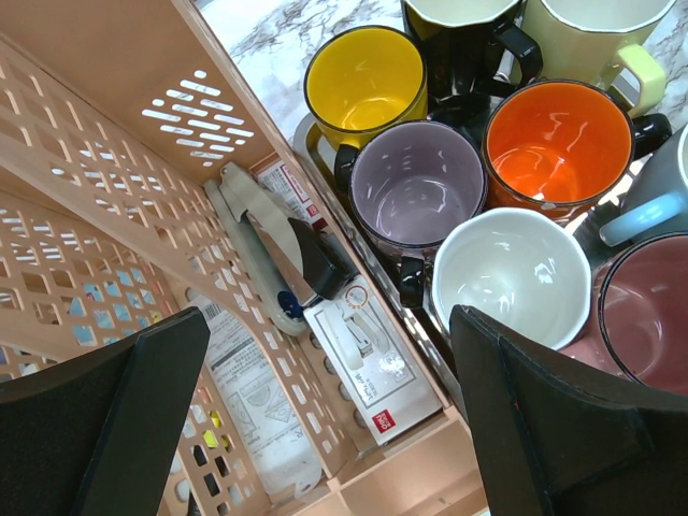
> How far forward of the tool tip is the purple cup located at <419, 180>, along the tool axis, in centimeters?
Close to 19.1 centimeters.
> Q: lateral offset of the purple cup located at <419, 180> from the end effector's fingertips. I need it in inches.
It's 2.7 inches right.
